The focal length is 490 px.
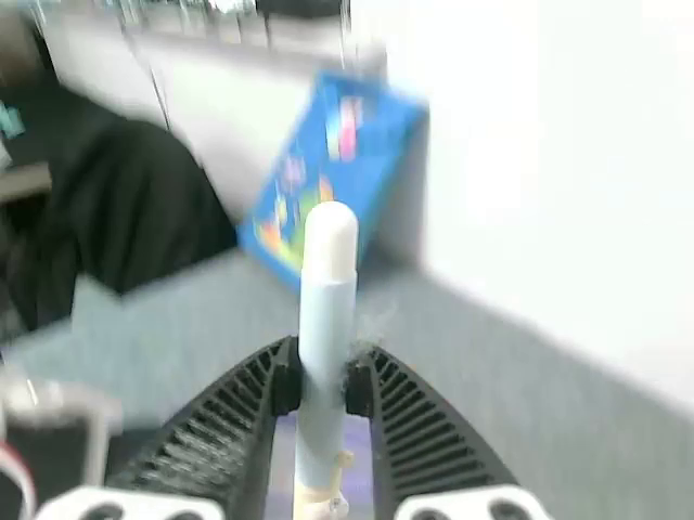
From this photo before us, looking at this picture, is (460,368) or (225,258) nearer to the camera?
(460,368)

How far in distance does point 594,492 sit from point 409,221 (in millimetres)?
369

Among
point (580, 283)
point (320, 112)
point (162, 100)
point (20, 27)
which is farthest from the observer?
point (20, 27)

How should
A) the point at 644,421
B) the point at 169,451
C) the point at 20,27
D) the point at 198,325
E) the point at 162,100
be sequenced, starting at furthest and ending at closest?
the point at 20,27 → the point at 162,100 → the point at 198,325 → the point at 644,421 → the point at 169,451

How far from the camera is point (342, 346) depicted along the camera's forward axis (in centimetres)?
11.5

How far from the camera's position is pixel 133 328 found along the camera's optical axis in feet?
1.849

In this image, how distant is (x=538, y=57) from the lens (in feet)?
1.436

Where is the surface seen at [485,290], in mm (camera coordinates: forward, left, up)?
(587, -153, -36)

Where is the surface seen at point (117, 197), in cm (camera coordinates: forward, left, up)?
(79.9, 39.0, 10.3)

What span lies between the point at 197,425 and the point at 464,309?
20.04 inches

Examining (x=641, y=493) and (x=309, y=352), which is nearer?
(x=309, y=352)

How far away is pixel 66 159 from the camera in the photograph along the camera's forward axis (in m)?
0.804

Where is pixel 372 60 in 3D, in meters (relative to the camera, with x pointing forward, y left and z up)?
(0.566, -0.017, 0.232)

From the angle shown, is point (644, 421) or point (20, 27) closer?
point (644, 421)

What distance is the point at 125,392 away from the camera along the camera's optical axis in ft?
1.589

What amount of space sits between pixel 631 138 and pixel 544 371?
231 millimetres

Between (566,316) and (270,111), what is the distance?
0.541 metres

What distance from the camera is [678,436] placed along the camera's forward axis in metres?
0.423

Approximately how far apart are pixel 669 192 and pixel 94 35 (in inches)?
54.07

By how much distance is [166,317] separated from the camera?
1.901 ft

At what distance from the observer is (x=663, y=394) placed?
46.2cm

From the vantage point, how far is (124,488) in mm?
72

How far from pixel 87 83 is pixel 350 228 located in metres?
1.664
